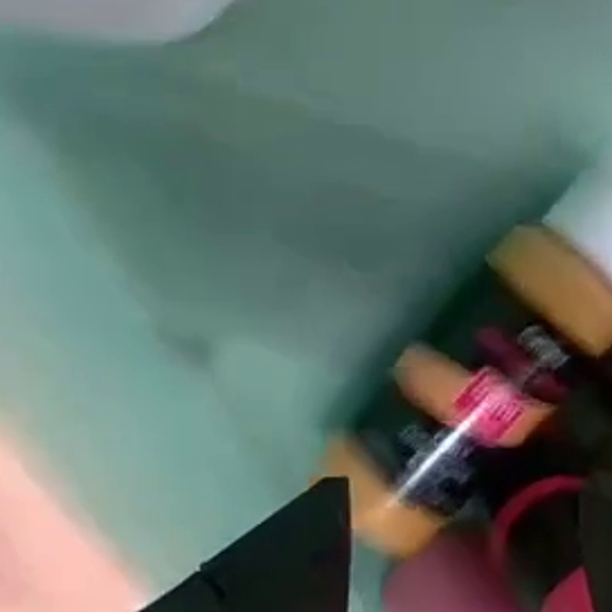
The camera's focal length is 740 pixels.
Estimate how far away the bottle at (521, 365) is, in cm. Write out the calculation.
Physical size: about 3.2 cm
Edge pixels: (450, 302), (561, 401)
Size in the image = sqrt((561 - 450)^2 + (401 - 302)^2) = 149 px
Depth = focal length * physical size / size in the image = 740 * 3.2 / 149 = 15.9 cm
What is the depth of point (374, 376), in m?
0.19
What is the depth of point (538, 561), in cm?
15.0
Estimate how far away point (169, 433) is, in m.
0.18
